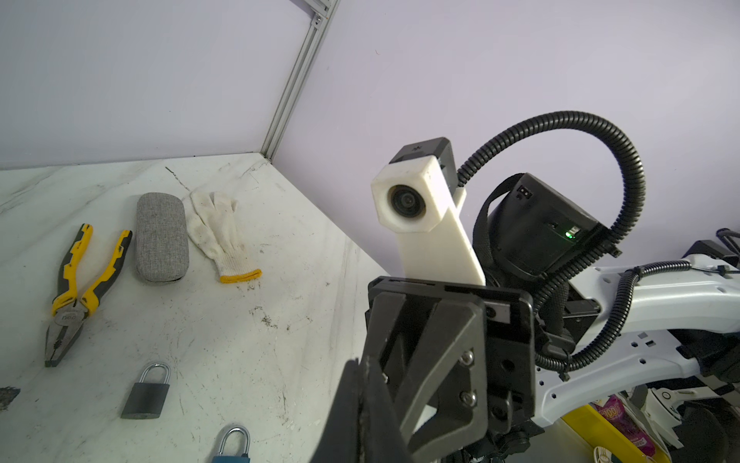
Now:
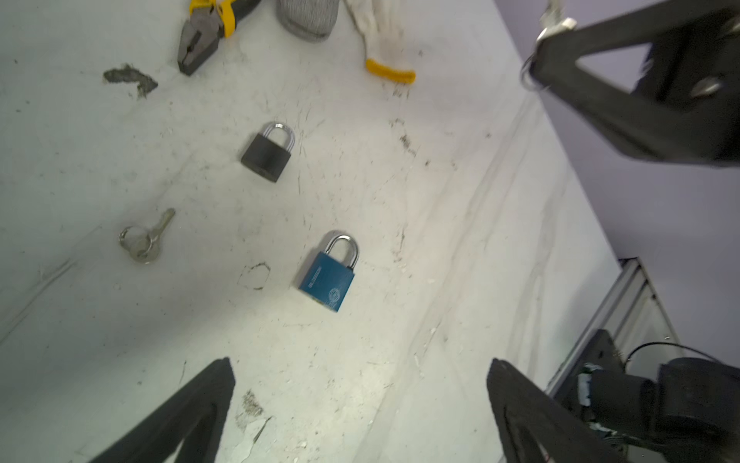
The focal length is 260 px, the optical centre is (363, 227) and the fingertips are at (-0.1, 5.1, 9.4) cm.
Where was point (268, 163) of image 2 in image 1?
[148, 404]
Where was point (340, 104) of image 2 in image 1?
[205, 319]
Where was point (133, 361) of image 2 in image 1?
out of view
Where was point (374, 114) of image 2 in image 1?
[236, 312]
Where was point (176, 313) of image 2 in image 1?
out of view
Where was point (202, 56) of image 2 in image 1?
[70, 344]
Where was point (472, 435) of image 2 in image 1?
out of view
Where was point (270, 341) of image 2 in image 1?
out of view
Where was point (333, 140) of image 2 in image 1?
[205, 350]
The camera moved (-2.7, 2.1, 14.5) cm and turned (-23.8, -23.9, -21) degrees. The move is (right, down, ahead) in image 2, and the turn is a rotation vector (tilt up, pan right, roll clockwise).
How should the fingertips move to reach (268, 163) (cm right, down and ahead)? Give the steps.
Same point in image 1: (148, 404)
Lens distortion: small, but non-square pixels can throw off triangulation
Depth by eye ~ 22.0 cm
Right of the camera ~ -8.0 cm
Down from the camera ~ -5.1 cm
Offset = (right, down, depth) - fingertips = (-8.0, -5.1, 22.0) - (-0.1, 5.1, 9.4) = (-7.9, -10.2, 12.6) cm
If I closed now, would that point be between the fingertips? no
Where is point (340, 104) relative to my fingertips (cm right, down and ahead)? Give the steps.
Same point in image 1: (205, 319)
Lens distortion: small, but non-square pixels can throw off triangulation
Depth by eye ~ 28.0 cm
Right of the camera ~ -2.4 cm
Down from the camera ~ -12.4 cm
Offset = (right, down, depth) - fingertips = (-2.4, -12.4, 28.0) - (-0.1, 5.1, 9.4) = (-2.3, -17.5, 18.6) cm
If I closed now, would that point be between the fingertips? no
